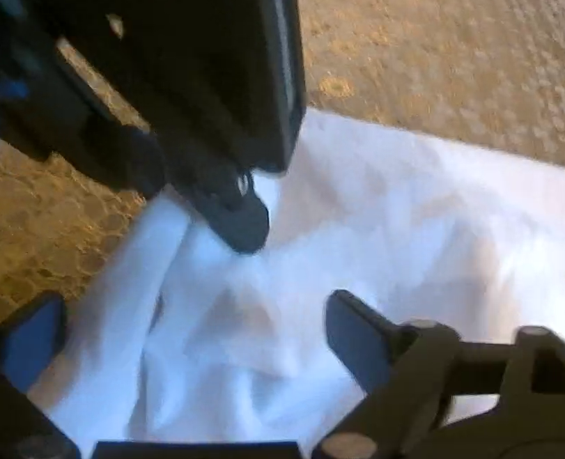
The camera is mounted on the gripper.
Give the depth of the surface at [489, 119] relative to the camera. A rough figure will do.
28cm.
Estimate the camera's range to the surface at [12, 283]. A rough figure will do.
19cm.
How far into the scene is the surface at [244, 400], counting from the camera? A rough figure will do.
17cm.
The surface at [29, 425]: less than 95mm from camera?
Yes.
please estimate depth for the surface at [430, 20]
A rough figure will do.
35cm.
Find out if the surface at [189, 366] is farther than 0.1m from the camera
Yes.
